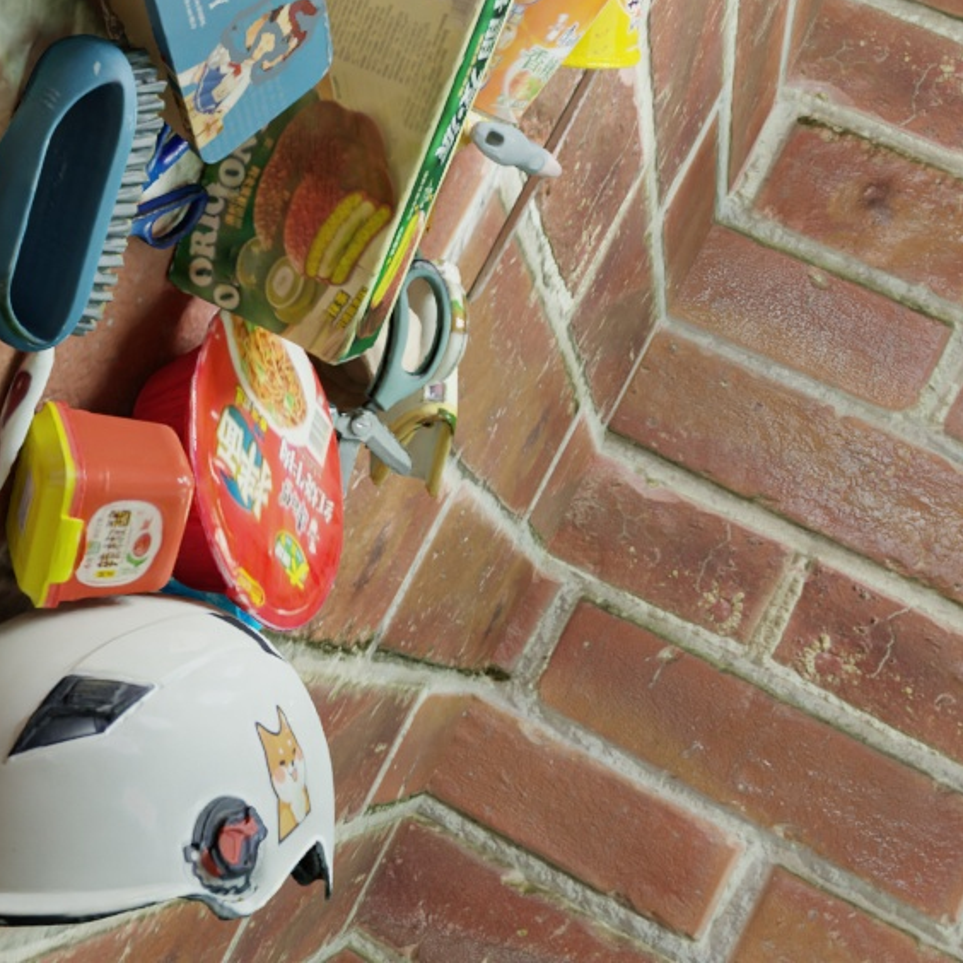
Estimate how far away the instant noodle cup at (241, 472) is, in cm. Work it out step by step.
Edges: (217, 315), (296, 629)
Physical size: about 19.0 cm
Size in pixels = sqrt((296 - 217)^2 + (629 - 315)^2) = 324 px
Focal length: about 1570 px
Depth = focal length * physical size / size in pixels = 1570 * 19.0 / 324 = 92.1 cm
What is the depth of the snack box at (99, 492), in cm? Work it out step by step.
Edges: (53, 400), (53, 607)
Physical size: about 10.6 cm
Size in pixels = 607 - 400 = 207 px
Depth = focal length * physical size / size in pixels = 1570 * 10.6 / 207 = 80.4 cm
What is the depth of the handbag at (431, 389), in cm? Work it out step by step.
Edges: (440, 262), (409, 475)
Physical size: about 16.6 cm
Size in pixels = sqrt((440 - 409)^2 + (475 - 262)^2) = 215 px
Depth = focal length * physical size / size in pixels = 1570 * 16.6 / 215 = 121.2 cm
